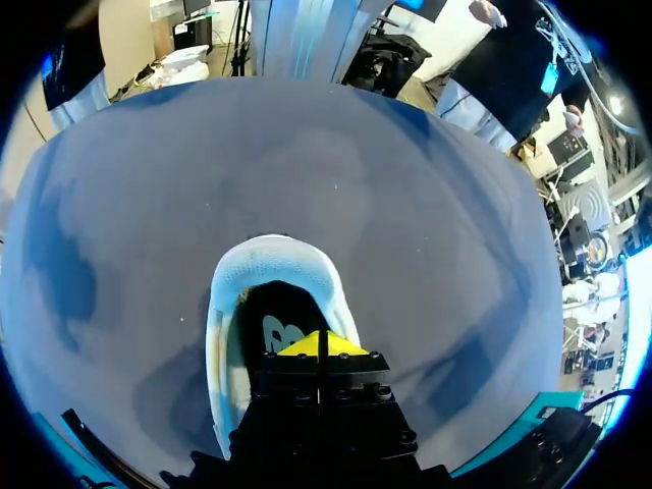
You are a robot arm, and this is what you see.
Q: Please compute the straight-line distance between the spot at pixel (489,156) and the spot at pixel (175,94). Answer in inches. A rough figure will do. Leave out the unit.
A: 25
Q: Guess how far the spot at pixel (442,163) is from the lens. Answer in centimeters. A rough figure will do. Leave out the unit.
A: 29
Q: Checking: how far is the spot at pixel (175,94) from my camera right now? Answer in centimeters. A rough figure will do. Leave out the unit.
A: 22
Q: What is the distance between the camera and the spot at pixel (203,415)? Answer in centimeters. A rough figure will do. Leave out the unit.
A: 12
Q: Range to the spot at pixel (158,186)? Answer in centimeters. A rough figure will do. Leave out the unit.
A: 17
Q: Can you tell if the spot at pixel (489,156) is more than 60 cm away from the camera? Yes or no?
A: No.
